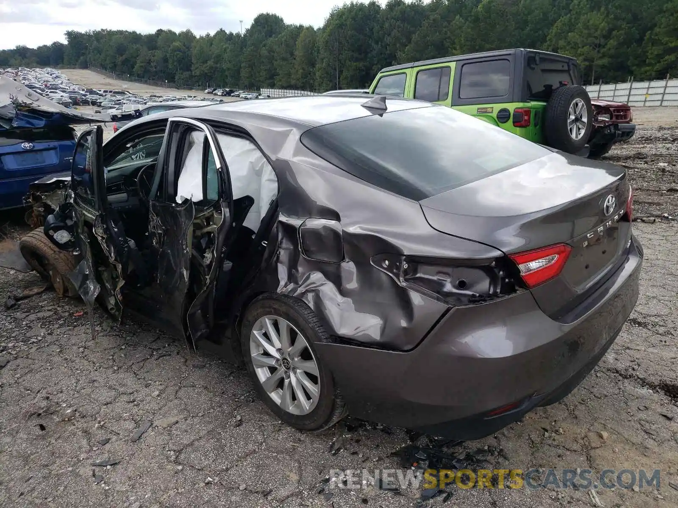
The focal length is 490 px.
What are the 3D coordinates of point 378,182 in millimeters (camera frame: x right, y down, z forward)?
(166, -304, 2068)

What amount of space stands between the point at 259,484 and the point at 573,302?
1557mm

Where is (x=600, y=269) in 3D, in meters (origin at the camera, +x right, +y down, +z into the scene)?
(1.18, 0.07, 2.20)

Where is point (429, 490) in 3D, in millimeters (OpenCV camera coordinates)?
(388, 1010, 2088)

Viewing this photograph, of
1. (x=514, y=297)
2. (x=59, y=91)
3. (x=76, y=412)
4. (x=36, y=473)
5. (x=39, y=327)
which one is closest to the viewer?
(x=514, y=297)

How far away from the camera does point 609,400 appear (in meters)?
2.59

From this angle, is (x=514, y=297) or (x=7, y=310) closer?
(x=514, y=297)

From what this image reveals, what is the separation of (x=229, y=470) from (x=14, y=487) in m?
0.95

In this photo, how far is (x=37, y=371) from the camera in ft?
10.2

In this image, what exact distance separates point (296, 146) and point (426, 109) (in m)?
1.12

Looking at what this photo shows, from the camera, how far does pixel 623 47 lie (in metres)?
50.6

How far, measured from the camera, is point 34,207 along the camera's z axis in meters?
4.62

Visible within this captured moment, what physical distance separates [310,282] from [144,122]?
1743 mm

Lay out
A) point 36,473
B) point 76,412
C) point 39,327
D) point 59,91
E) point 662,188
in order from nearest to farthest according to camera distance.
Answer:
point 36,473
point 76,412
point 39,327
point 662,188
point 59,91

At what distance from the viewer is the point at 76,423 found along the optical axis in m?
2.59

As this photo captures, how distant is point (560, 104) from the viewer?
20.5ft

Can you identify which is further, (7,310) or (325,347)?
(7,310)

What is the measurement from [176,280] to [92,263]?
0.76 metres

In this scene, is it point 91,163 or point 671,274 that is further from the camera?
point 671,274

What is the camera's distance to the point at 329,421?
2.25 meters

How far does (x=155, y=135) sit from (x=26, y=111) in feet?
12.3

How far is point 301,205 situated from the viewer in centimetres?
220

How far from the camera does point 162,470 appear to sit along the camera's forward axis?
2254 mm
